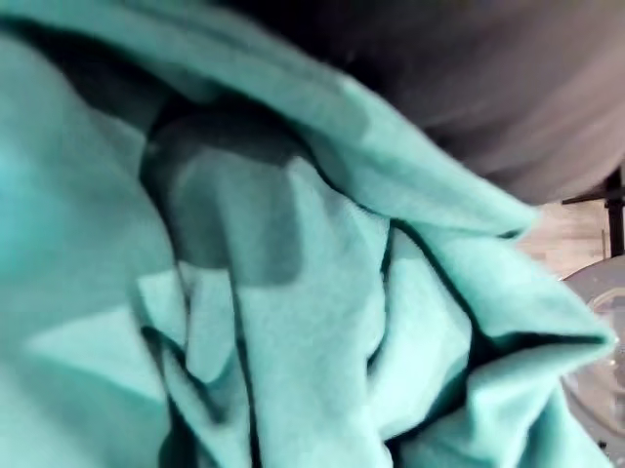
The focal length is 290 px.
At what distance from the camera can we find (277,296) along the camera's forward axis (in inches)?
2.43

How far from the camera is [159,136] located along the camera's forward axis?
0.065 meters

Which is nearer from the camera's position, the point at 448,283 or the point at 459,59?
the point at 459,59

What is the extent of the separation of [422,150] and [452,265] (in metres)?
0.031

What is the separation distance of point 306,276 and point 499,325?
0.169 ft

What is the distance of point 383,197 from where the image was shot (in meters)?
0.066

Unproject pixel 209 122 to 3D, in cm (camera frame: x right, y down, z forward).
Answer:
(-2.4, -2.6, 6.5)

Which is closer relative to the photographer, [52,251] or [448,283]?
[52,251]

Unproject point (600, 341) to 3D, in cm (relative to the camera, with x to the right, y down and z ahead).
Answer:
(6.9, 2.4, 7.4)

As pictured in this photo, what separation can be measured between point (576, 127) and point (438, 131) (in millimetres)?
33

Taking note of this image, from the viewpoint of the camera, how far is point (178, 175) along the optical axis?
61 millimetres

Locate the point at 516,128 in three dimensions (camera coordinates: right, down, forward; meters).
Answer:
(0.042, -0.025, 0.063)

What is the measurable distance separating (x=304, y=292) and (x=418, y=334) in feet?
0.102

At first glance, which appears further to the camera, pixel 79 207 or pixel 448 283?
pixel 448 283

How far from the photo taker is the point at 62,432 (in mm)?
51

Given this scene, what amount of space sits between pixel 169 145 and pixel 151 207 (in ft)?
0.045

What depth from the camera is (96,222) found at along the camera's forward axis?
0.183ft

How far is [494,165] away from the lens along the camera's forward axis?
72 mm

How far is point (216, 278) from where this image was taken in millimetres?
62

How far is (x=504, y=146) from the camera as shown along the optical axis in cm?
6.8
